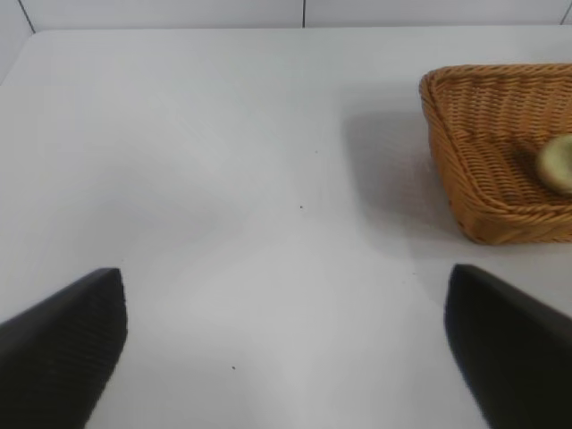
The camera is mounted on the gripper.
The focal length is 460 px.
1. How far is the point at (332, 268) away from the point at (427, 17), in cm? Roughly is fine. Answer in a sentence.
Measured point to point, the point at (332, 268) and the point at (427, 17) are 47 cm apart.
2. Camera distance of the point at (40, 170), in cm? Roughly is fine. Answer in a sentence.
The point at (40, 170) lies at roughly 49 cm from the camera.
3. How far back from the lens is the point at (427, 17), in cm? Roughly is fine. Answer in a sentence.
In camera coordinates, the point at (427, 17) has a depth of 69 cm.
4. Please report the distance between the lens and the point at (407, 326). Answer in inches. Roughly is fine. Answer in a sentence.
The point at (407, 326) has a depth from the camera of 15 in.
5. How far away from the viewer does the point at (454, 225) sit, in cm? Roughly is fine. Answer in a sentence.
Looking through the camera, the point at (454, 225) is about 45 cm away.
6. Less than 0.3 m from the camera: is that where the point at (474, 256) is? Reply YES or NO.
NO.
